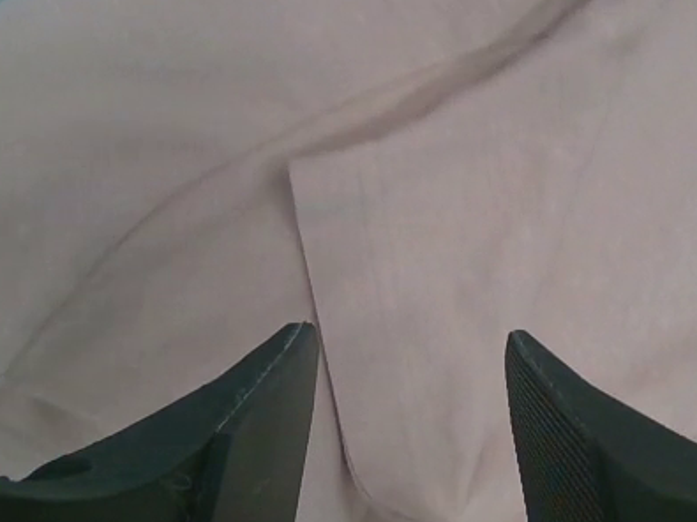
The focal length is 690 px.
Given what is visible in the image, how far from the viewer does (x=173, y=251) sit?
0.684ft

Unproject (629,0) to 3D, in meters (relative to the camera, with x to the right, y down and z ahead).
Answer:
(0.087, -0.081, 0.207)

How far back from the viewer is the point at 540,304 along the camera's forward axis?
0.753 feet

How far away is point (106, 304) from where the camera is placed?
0.688ft

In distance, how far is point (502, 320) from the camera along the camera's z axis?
22.9 centimetres

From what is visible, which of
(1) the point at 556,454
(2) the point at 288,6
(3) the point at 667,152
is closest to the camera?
(1) the point at 556,454

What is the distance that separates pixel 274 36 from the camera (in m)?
0.20

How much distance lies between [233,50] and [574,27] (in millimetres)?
103

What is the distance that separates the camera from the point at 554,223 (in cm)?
22.3

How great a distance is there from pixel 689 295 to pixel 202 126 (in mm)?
175

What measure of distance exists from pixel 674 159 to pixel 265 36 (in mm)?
138

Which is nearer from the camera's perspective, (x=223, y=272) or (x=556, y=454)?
(x=556, y=454)

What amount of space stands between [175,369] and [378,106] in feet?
0.33

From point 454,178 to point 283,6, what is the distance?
7.1 cm

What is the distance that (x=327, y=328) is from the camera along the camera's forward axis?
0.725 ft

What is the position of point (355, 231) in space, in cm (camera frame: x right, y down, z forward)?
(0.3, -0.9, 21.4)

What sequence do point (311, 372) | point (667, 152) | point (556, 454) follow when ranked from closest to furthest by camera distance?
point (556, 454), point (311, 372), point (667, 152)

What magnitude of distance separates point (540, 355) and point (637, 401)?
14.8cm

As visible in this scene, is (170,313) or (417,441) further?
(417,441)

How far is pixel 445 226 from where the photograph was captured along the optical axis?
21.8 centimetres

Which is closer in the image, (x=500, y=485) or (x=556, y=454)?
(x=556, y=454)

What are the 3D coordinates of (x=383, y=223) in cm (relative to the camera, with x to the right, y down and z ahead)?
(1.1, -1.2, 21.5)

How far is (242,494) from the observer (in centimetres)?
9.3
